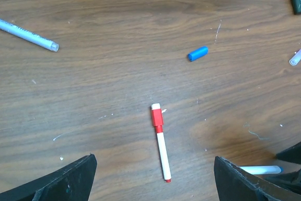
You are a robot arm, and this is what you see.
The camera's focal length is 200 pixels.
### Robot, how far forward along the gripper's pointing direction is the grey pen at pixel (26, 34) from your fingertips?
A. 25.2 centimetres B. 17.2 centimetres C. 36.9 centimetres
B

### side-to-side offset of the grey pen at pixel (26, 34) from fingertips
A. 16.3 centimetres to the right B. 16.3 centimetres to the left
B

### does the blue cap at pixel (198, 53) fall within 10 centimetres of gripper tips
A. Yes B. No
B

